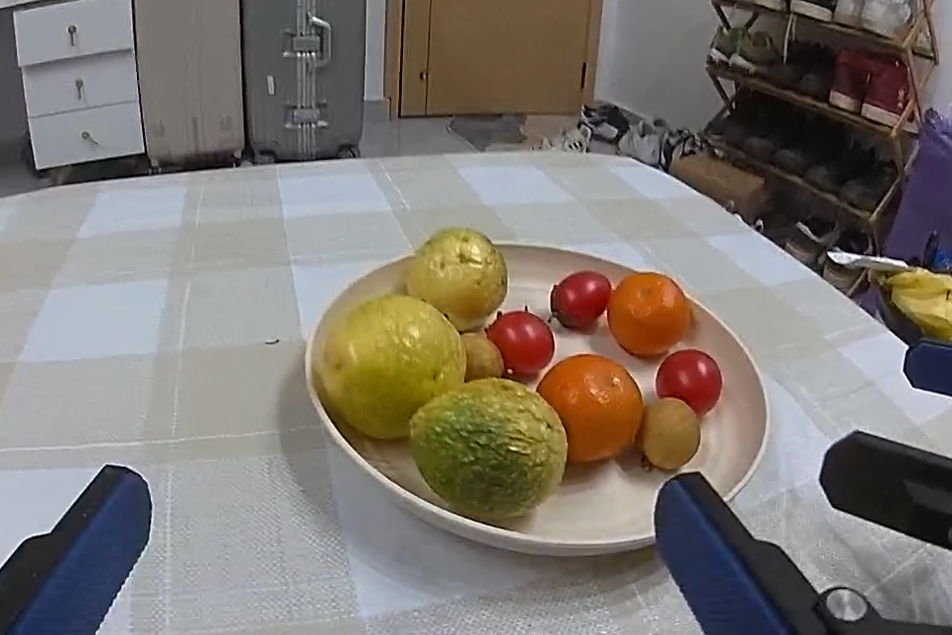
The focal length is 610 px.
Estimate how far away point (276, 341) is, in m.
0.291
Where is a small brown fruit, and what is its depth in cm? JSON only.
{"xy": [671, 433], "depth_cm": 20.8}
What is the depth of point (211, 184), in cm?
46.3
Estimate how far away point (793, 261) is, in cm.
39.6
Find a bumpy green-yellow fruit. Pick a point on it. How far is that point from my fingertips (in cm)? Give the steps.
Where the fingertips would meet: pixel (400, 453), depth ≈ 13.1 cm
Bumpy green-yellow fruit: pixel (489, 448), depth ≈ 17.5 cm
Forward = object depth − fingertip depth = 17.5 − 13.1 = 4.4 cm
Right of the fingertips ≈ 2.6 cm
Down from the fingertips ≈ 1.0 cm
Straight-line distance = √(forward² + right² + down²) = √(4.4² + 2.6² + 1.0²) = 5.2 cm
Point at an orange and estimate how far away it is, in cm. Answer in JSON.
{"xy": [590, 408], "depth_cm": 20.3}
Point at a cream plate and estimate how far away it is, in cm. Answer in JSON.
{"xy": [733, 467], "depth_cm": 20.3}
